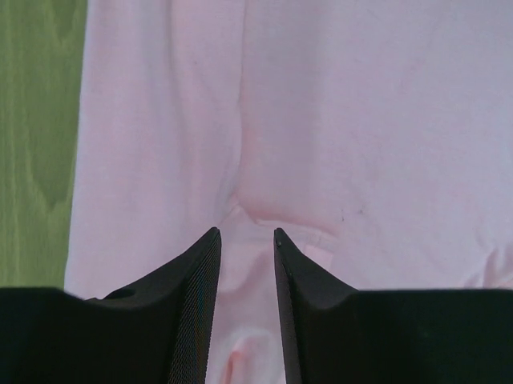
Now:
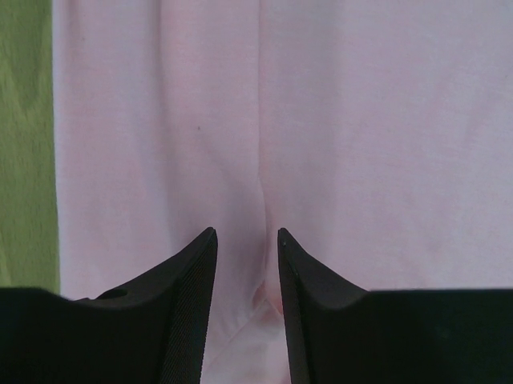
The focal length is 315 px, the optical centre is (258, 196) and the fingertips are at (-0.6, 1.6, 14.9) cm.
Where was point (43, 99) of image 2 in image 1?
[75, 32]
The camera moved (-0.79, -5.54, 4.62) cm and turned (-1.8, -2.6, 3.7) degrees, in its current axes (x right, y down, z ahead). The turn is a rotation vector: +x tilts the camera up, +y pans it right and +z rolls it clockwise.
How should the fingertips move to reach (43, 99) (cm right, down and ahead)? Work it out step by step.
Same point in image 1: (75, 32)
Lens distortion: small
Corrected for the turn = (75, 32) rotated by (1.8, 2.6, -3.7) degrees = (81, 35)
Disparity in y = 35 - 99 = -64 px
Pixels from centre = 35 - 196 = -161 px
Depth = (focal length · move down - pixels from centre · move ahead) / disparity = (315 · (-5.54) - (-161) · 4.62) / (-64) = (-1745.1 - (-743.82)) / (-64) = -1001.28 / (-64) = 15.6 cm
Right of the camera ≈ -10.9 cm
Down from the camera ≈ -4.8 cm
Offset = (right, down, depth) - fingertips = (-10.9, -4.8, 15.6) - (-0.6, 1.6, 14.9) = (-10.3, -6.4, 0.7) cm
Between the fingers? no
